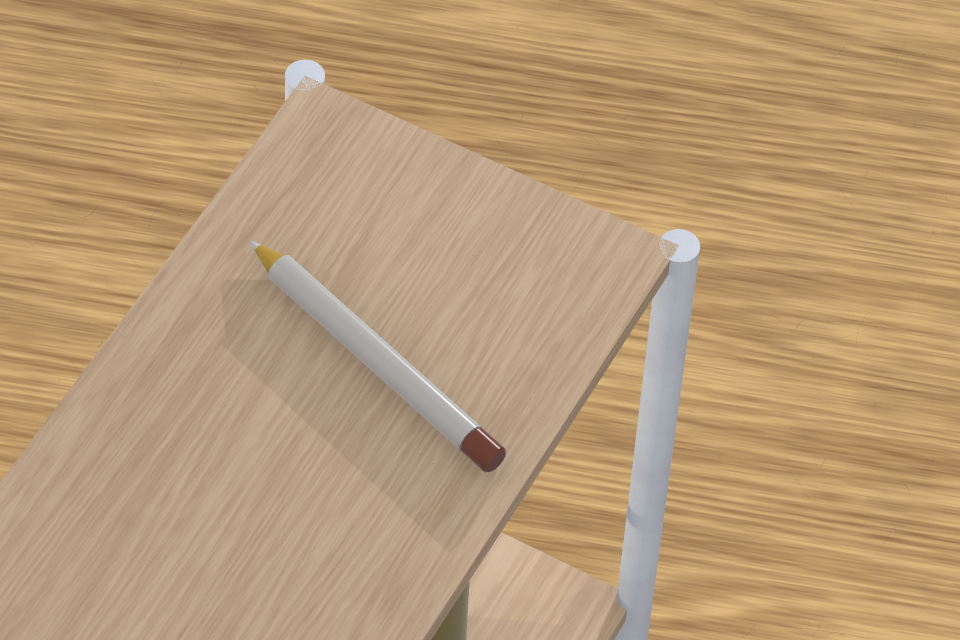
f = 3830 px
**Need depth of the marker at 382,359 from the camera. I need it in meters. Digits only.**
1.6

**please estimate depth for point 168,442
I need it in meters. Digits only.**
1.6

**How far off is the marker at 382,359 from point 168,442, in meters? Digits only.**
0.1

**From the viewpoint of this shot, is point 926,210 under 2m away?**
Nope.

